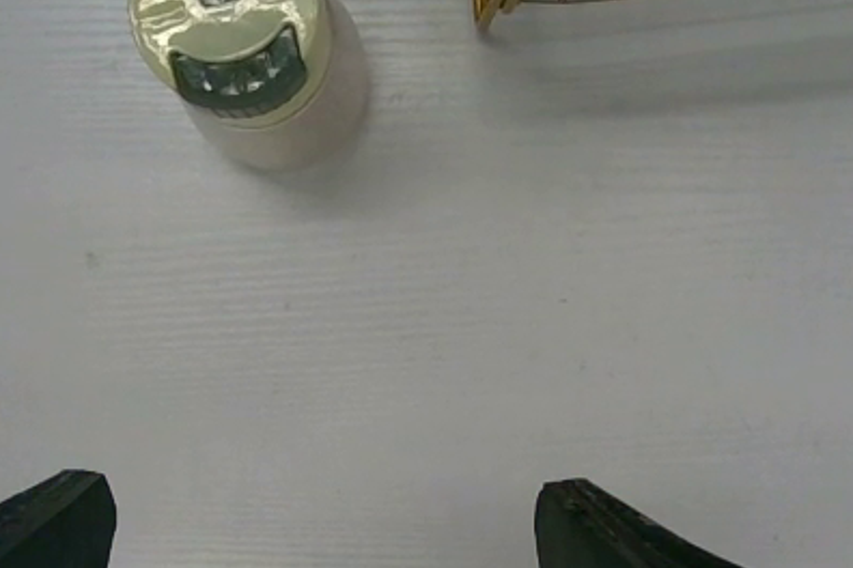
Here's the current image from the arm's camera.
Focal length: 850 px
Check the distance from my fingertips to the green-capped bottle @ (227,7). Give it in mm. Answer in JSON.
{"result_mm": 122}
